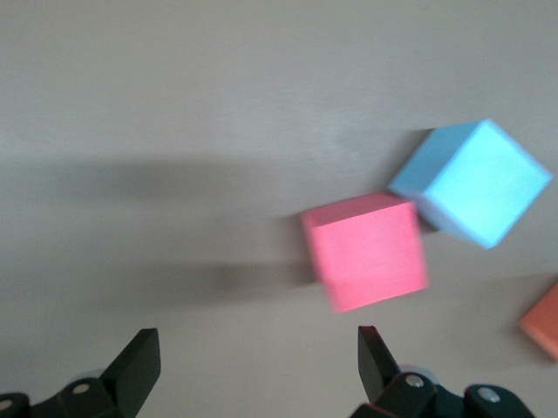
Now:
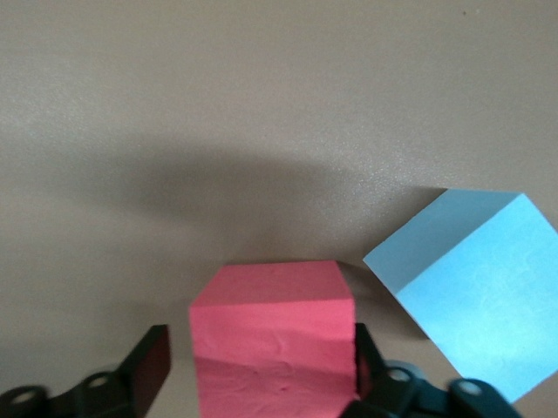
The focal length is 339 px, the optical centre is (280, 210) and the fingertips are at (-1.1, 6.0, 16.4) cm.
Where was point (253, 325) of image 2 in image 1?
[355, 230]
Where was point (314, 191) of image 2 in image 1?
[348, 147]
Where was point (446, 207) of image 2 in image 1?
[438, 138]
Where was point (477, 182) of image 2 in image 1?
[454, 119]
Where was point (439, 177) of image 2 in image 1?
[427, 121]
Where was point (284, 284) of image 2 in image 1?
[359, 206]
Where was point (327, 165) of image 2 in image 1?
[353, 128]
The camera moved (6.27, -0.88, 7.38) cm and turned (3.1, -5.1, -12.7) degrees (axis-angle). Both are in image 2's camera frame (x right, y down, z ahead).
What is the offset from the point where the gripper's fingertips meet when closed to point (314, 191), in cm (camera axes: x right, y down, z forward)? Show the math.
Match in image 1: (348, 147)
Lens distortion: small
With the camera's turn undone = (348, 147) rotated by (-3.1, 5.1, 12.7) degrees = (390, 184)
Parallax in x = 390 − 314 = 76 px
Pixels from centre = 390 − 280 = 110 px
Depth = (focal length × move right − pixels from centre × move ahead) ÷ parallax = (339 × 6.27 − 110 × 7.38) ÷ 76 = (2125.53 − 811.8) ÷ 76 = 1313.73 ÷ 76 = 17.3 cm
Right of the camera = (x − centre x) × depth ÷ focal length = (314 − 280) × 17.3 ÷ 339 = 1.7 cm
Down from the camera = (y − centre y) × depth ÷ focal length = (191 − 210) × 17.3 ÷ 339 = -1.0 cm
From the fingertips = (right, down, depth) − fingertips = (1.7, -1.0, 17.3) − (-1.1, 6.0, 16.4) = (2.8, -7.0, 0.9) cm
Would the fingertips close on that exact spot? no
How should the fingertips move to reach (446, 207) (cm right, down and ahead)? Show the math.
Match in image 1: (438, 138)
Lens distortion: small
With the camera's turn undone = (438, 138) rotated by (-3.1, 5.1, 12.7) degrees = (486, 195)
Parallax in x = 486 − 446 = 40 px
Pixels from centre = 486 − 280 = 206 px
Depth = (focal length × move right − pixels from centre × move ahead) ÷ parallax = (339 × 6.27 − 206 × 7.38) ÷ 40 = (2125.53 − 1520.28) ÷ 40 = 605.25 ÷ 40 = 15.1 cm
Right of the camera = (x − centre x) × depth ÷ focal length = (446 − 280) × 15.1 ÷ 339 = 7.4 cm
Down from the camera = (y − centre y) × depth ÷ focal length = (207 − 210) × 15.1 ÷ 339 = -0.1 cm
From the fingertips = (right, down, depth) − fingertips = (7.4, -0.1, 15.1) − (-1.1, 6.0, 16.4) = (8.5, -6.1, -1.3) cm
Would the fingertips close on that exact spot? no
